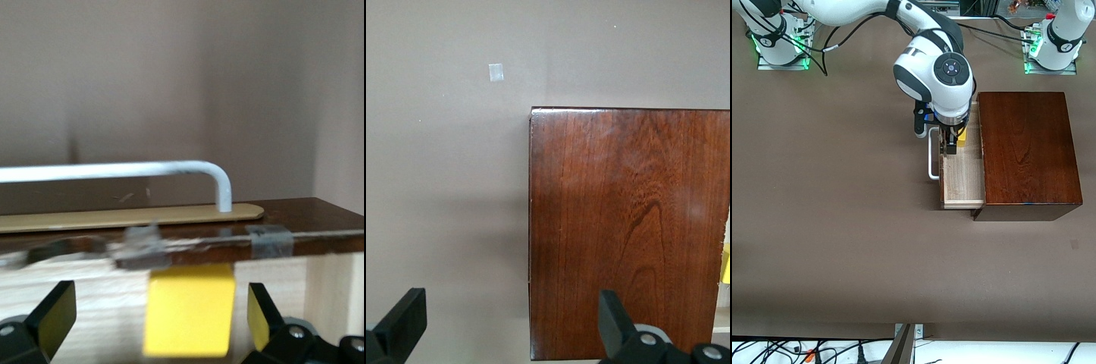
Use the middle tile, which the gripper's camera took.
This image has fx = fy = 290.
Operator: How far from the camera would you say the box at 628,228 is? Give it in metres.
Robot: 0.381 metres
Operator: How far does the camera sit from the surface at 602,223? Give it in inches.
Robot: 14.8 inches
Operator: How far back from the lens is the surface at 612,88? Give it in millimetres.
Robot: 554 millimetres
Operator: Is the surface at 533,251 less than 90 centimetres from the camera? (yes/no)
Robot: yes
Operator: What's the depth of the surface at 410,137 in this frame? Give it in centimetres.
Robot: 53.4 centimetres
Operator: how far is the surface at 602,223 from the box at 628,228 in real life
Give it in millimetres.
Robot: 34 millimetres
